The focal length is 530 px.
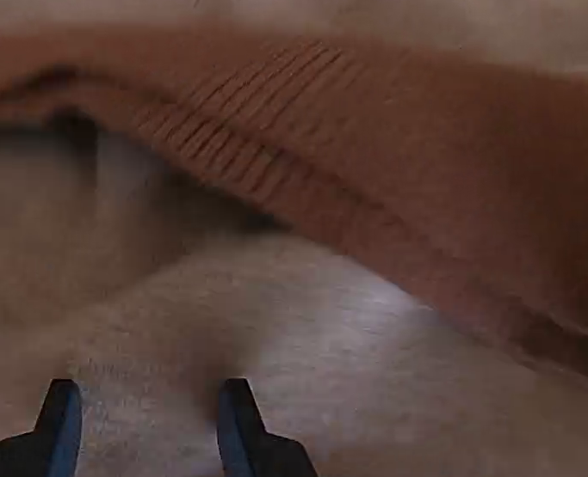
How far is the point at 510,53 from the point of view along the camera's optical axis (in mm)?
171

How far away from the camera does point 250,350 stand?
128mm

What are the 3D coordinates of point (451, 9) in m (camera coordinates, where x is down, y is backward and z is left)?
(-0.084, -0.182, -0.064)

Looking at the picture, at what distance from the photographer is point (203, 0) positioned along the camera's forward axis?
0.211 meters

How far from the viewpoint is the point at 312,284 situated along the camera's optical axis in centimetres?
13.2

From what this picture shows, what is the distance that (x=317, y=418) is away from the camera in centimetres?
12.3

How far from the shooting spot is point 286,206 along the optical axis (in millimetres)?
133

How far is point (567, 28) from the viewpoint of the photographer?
164 millimetres

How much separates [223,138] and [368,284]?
0.170 ft

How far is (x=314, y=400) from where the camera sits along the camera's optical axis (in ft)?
0.409

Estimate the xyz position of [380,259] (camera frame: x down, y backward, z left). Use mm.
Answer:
(5, -130, -21)

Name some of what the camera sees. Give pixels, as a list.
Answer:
- sweater [366,363]
